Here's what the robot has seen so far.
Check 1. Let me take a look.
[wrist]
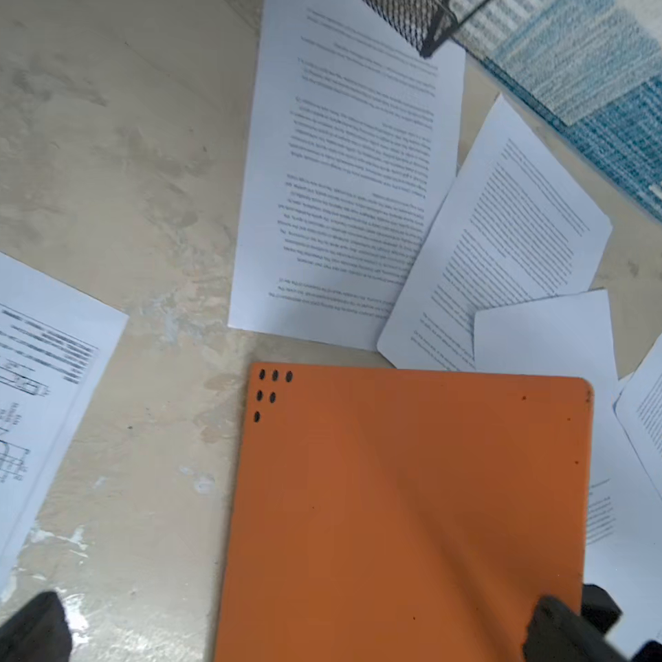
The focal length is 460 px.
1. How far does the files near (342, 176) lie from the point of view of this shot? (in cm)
40.7cm
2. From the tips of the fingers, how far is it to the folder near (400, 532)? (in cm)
15.0cm
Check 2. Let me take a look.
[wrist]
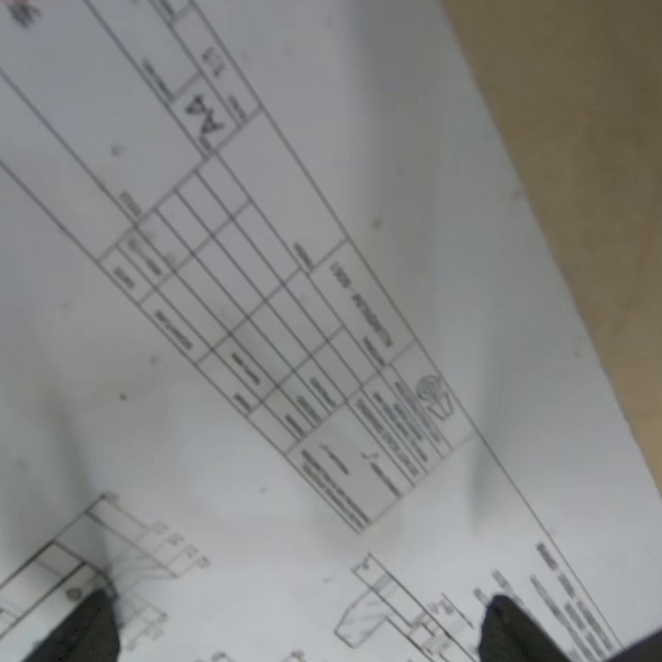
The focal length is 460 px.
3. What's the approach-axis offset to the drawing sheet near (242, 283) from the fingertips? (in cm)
2.0cm
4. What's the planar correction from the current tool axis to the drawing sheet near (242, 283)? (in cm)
1.2cm left / 6.2cm up
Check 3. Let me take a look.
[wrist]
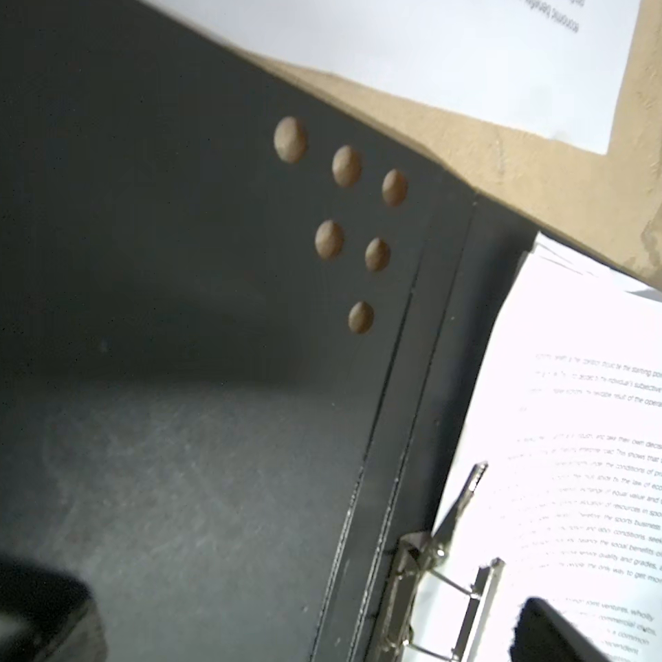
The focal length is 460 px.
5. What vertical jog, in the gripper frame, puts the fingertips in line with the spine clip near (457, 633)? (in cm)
7.6cm down
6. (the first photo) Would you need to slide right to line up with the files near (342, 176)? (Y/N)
Y
